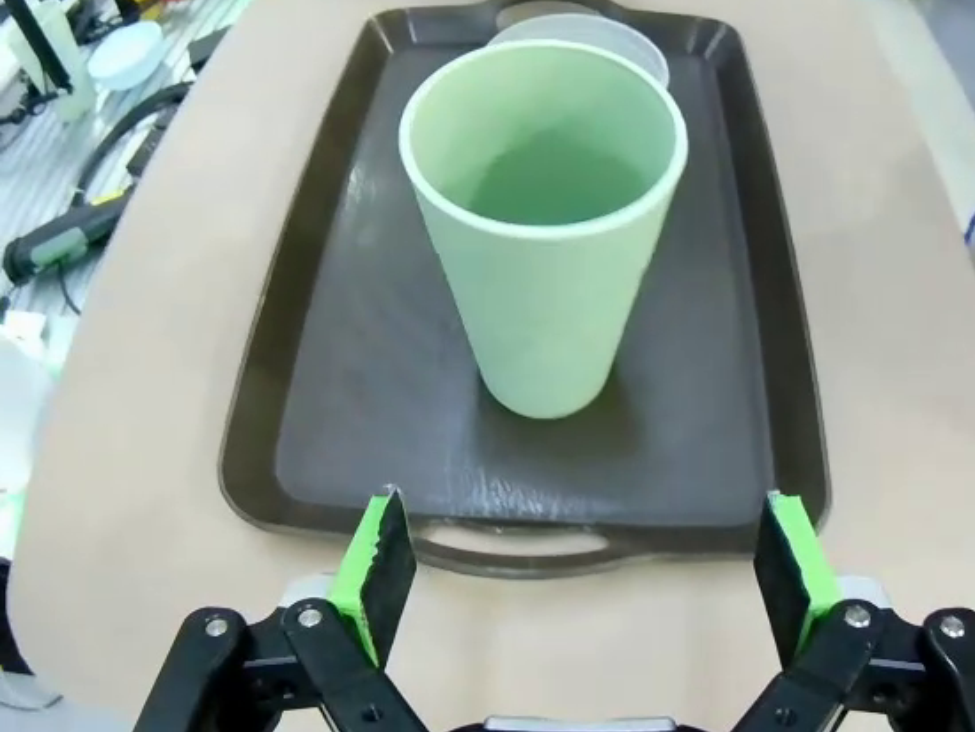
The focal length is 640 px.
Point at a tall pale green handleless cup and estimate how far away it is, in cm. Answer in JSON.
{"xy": [545, 149], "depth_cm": 24.5}
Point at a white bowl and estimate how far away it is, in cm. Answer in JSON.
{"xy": [569, 25], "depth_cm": 39.3}
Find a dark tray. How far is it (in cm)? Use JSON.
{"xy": [364, 397], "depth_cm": 31.5}
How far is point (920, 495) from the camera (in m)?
0.299
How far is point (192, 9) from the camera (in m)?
0.757
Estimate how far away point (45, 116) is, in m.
0.650
